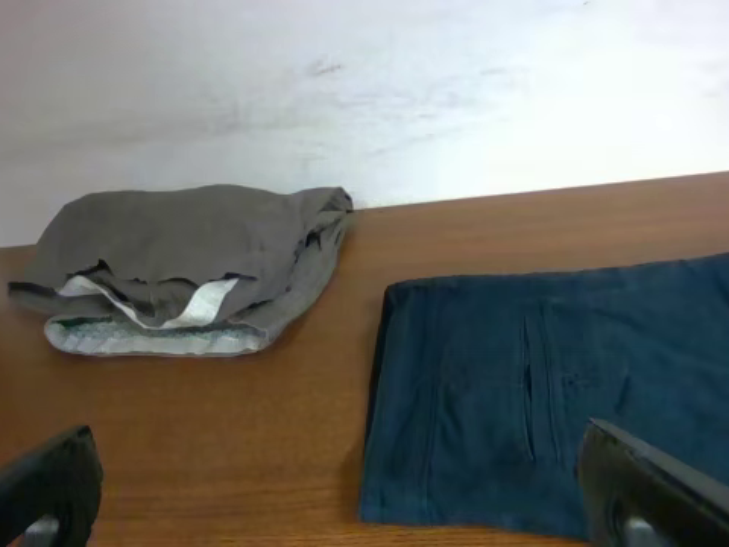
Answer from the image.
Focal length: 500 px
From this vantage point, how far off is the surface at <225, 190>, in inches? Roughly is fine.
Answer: 22 in
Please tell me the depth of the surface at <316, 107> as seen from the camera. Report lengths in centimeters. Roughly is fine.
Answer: 57 cm
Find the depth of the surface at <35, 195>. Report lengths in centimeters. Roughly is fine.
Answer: 62 cm
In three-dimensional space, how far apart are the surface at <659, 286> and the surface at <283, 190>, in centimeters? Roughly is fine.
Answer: 42 cm
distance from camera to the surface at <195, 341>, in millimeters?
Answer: 401 mm
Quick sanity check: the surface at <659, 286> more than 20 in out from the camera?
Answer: nope
